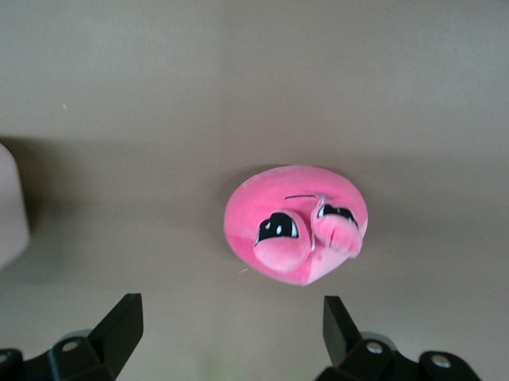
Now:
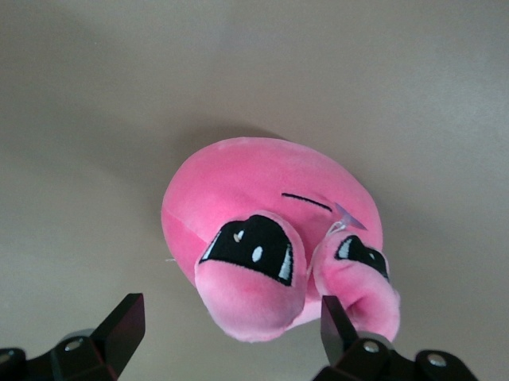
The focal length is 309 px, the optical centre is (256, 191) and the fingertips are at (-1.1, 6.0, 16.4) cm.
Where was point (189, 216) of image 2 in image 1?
[242, 230]
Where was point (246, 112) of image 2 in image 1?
[252, 158]
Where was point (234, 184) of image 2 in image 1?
[258, 203]
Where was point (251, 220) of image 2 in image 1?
[271, 216]
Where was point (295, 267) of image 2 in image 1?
[298, 228]
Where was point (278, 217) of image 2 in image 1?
[284, 210]
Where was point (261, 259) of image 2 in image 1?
[281, 231]
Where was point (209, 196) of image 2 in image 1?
[248, 215]
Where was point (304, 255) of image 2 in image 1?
[303, 223]
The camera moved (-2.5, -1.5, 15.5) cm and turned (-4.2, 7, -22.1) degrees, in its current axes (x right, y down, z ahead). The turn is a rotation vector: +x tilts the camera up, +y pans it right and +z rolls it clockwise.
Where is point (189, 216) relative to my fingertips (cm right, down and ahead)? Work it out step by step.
Match in image 1: (242, 230)
Lens distortion: small
Without the rotation = (242, 230) rotated by (4.2, -7, 22.1) degrees = (195, 193)
Shift in y = 193 - 216 = -23 px
Pixels from centre = 193 - 191 = 2 px
Depth = (focal length × move down - pixels from centre × move ahead) / shift = (309 × (-1.5) - 2 × 15.5) / (-23) = (-463.5 - 31) / (-23) = -494.5 / (-23) = 21.5 cm
Right of the camera = (x - centre x) × depth / focal length = (189 - 256) × 21.5 / 309 = -4.7 cm
Down from the camera = (y - centre y) × depth / focal length = (216 - 191) × 21.5 / 309 = 1.7 cm
Offset = (right, down, depth) - fingertips = (-4.7, 1.7, 21.5) - (-1.1, 6.0, 16.4) = (-3.6, -4.3, 5.1) cm
Between the fingers? no
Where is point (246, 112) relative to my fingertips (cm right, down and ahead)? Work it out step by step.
Match in image 1: (252, 158)
Lens distortion: small
Without the rotation = (252, 158) rotated by (4.2, -7, 22.1) degrees = (232, 129)
Shift in y = 129 - 112 = 17 px
Pixels from centre = 129 - 191 = -62 px
Depth = (focal length × move down - pixels from centre × move ahead) / shift = (309 × (-1.5) - (-62) × 15.5) / 17 = (-463.5 - (-961)) / 17 = 497.5 / 17 = 29.3 cm
Right of the camera = (x - centre x) × depth / focal length = (246 - 256) × 29.3 / 309 = -0.9 cm
Down from the camera = (y - centre y) × depth / focal length = (112 - 191) × 29.3 / 309 = -7.5 cm
Offset = (right, down, depth) - fingertips = (-0.9, -7.5, 29.3) - (-1.1, 6.0, 16.4) = (0.2, -13.5, 12.9) cm
Between the fingers? no
